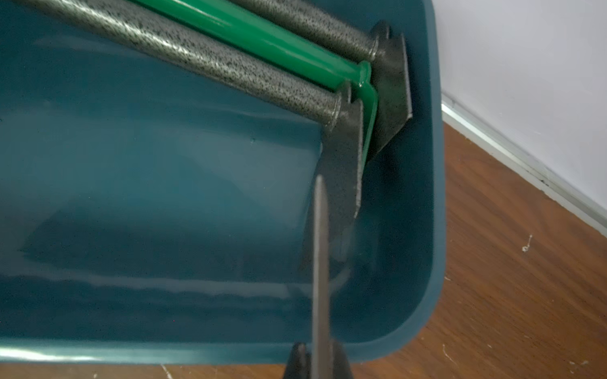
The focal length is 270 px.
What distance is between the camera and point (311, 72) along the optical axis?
0.193m

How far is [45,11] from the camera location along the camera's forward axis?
147mm

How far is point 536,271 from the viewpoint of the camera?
0.230 meters

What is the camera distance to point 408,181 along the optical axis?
166 mm

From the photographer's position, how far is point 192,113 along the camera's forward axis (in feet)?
0.676

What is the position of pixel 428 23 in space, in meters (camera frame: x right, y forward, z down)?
(0.080, 0.177, -0.098)

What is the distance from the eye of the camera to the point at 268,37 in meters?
0.181

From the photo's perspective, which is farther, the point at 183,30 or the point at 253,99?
the point at 253,99

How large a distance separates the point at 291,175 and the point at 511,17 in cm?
18.8

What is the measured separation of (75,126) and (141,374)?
157 mm

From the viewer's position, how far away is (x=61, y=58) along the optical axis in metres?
0.199

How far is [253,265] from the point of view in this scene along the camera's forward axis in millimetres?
183

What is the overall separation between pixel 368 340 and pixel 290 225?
94 mm

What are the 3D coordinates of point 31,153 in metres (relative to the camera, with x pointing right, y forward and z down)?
(-0.175, 0.180, -0.021)

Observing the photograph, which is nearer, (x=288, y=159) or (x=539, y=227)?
(x=288, y=159)

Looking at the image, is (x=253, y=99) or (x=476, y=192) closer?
(x=253, y=99)

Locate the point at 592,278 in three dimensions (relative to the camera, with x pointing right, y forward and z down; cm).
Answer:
(26.5, 23.8, 7.6)

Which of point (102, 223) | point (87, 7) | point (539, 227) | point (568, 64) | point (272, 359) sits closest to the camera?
point (272, 359)

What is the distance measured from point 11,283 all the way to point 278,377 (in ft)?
0.539

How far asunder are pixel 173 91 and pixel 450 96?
24.7cm

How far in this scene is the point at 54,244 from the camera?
0.166 m

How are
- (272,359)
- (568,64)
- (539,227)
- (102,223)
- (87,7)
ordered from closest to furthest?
(272,359)
(87,7)
(102,223)
(568,64)
(539,227)

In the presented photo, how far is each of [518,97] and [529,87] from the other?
0.039 feet
